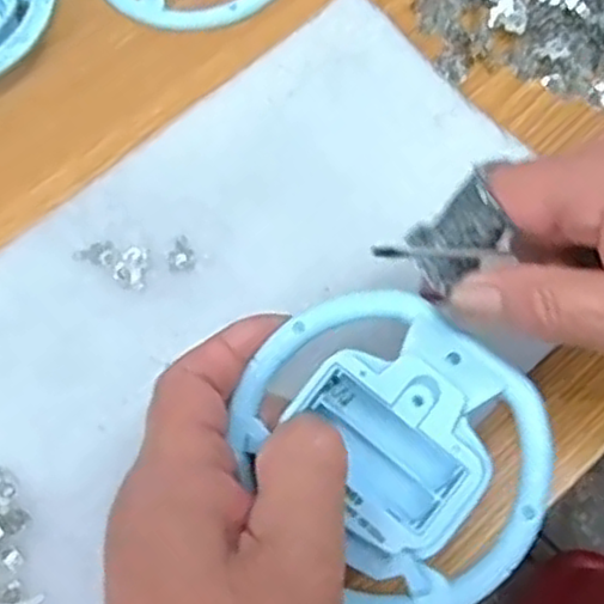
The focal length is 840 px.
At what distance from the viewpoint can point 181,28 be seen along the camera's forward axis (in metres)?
0.41

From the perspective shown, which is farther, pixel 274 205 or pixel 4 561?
pixel 274 205

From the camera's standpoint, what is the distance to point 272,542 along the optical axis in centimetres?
21.9

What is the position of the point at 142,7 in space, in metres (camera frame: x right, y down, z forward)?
(-0.076, -0.142, 0.413)

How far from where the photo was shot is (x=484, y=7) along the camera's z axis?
404 millimetres

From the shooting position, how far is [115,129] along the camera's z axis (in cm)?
39.2

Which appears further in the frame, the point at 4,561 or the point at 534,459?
the point at 4,561

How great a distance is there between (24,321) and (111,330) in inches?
1.43

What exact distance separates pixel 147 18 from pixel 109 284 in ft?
0.46

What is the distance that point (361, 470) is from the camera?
0.860ft

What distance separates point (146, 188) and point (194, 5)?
0.342 feet

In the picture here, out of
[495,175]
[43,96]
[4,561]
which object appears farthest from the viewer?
[43,96]

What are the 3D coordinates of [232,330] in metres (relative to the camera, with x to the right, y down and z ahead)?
(-0.023, 0.009, 0.285)

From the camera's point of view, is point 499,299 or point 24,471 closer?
point 499,299

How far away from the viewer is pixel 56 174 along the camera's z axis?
38.6 cm

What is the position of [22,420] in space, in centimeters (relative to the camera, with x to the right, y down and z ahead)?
(-10.8, 4.6, 34.0)

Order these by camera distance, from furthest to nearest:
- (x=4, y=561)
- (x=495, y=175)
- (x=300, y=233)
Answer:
(x=300, y=233)
(x=4, y=561)
(x=495, y=175)

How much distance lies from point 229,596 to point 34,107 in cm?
27.4

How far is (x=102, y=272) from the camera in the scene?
358 mm

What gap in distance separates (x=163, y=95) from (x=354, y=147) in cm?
9.7

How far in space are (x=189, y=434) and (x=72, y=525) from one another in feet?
0.33

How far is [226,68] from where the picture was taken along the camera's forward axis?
1.293ft

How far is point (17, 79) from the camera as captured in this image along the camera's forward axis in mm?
410
